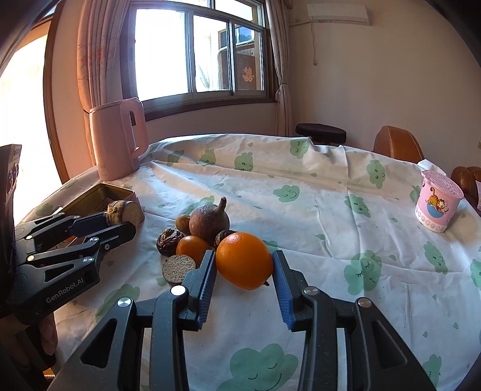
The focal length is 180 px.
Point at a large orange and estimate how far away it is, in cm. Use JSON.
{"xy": [243, 257], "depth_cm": 10.3}
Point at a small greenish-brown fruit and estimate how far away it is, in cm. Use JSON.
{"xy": [182, 220], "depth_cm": 22.5}
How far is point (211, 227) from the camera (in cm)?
19.4
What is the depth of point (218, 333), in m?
0.126
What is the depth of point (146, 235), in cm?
23.1
